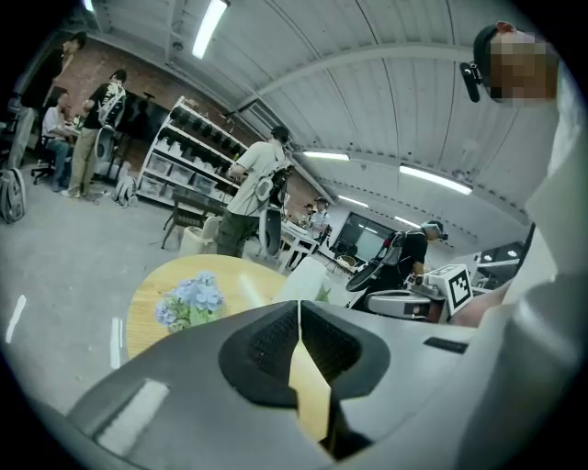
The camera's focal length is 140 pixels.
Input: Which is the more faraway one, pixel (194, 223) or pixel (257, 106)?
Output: pixel (257, 106)
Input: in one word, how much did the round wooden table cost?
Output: unknown
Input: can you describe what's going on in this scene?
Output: it's a fisheye view of a big workshop-like room with a corrugated ceiling, where several people are standing or working, some wearing bulky gear on their backs. a dark gripper is up close at the bottom, with a round light-wood table just past it. shelves full of stuff stand against a brick wall at the back.
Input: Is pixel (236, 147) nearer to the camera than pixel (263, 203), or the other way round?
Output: pixel (263, 203)
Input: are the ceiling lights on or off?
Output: switched on
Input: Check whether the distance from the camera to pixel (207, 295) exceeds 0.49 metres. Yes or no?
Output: no
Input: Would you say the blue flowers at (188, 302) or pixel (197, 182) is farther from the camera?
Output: pixel (197, 182)
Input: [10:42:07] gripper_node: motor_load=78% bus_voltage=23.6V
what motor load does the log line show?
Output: the log shows a motor load of 78%.
